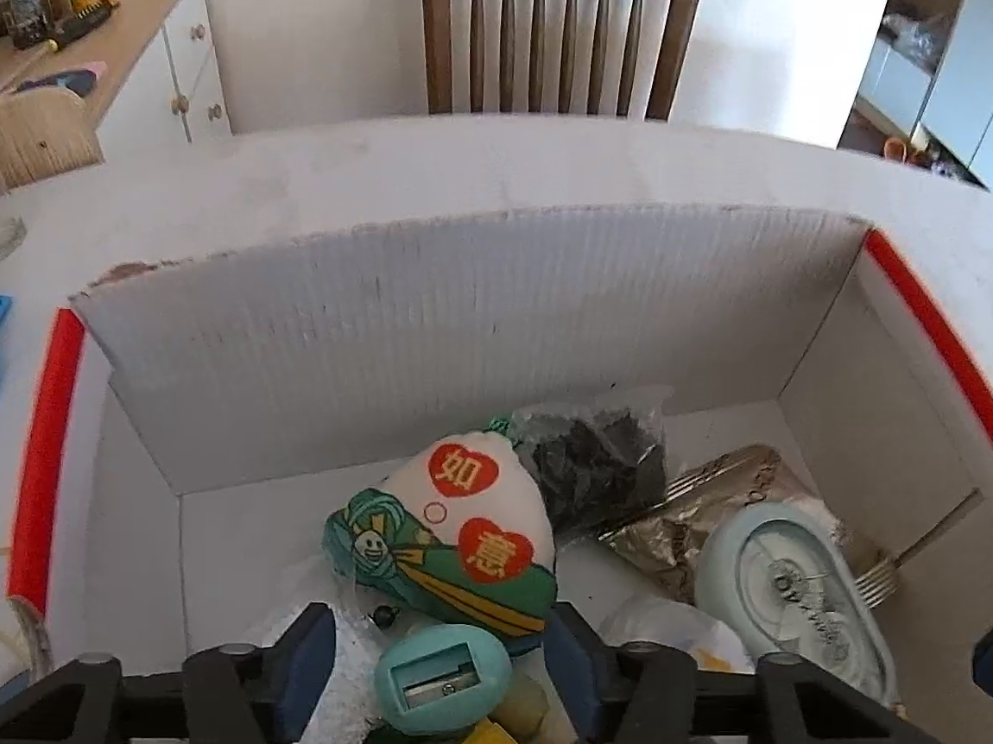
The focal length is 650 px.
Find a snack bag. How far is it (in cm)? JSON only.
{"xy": [454, 536], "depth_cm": 19.8}
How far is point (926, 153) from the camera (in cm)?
185.3
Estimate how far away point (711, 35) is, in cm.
93.4
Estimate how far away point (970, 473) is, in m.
0.161
